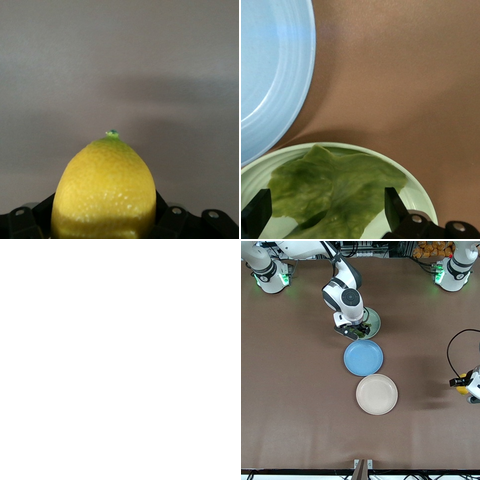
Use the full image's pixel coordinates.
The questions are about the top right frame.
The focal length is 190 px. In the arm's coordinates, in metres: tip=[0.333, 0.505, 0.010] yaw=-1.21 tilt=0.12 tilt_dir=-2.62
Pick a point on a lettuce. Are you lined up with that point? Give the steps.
Lettuce: pixel (335, 191)
Spot straight below the gripper: (328, 187)
Gap right in the picture ≈ 0.006 m
Gap up in the picture ≈ -0.004 m
Picture right, in the arm's axes = (cos(yaw), sin(yaw)) = (cos(-1.21), sin(-1.21)) = (0.353, -0.936)
Picture up, in the arm's axes = (-sin(yaw), cos(yaw)) = (0.936, 0.353)
Move = gap right × picture right + gap up × picture up = 0.006 × (0.353, -0.936) + (-0.004) × (0.936, 0.353) = (-0.002, -0.007) m
New position = tip + move = (0.333, 0.505) + (-0.002, -0.007) = (0.331, 0.498) m
Distance to move = √((-0.002)² + (-0.007)²) = 0.007 m
Lined up (within 0.02 m)? 0.007 < 0.02, so yes
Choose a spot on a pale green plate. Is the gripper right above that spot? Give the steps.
Pale green plate: pixel (414, 181)
Spot straight below the gripper: (328, 187)
Gap right in the picture ≈ 0.069 m
Gap up in the picture ≈ 0.013 m
Picture right, in the arm's axes = (cos(yaw), sin(yaw)) = (cos(-1.21), sin(-1.21)) = (0.353, -0.936)
Picture up, in the arm's axes = (-sin(yaw), cos(yaw)) = (0.936, 0.353)
Move = gap right × picture right + gap up × picture up = 0.069 × (0.353, -0.936) + 0.013 × (0.936, 0.353) = (0.037, -0.060) m
New position = tip + move = (0.333, 0.505) + (0.037, -0.060) = (0.370, 0.445) m
Distance to move = √(0.037² + (-0.060)²) = 0.070 m
Lined up (within 0.02 m)? 0.070 ≥ 0.02, so no
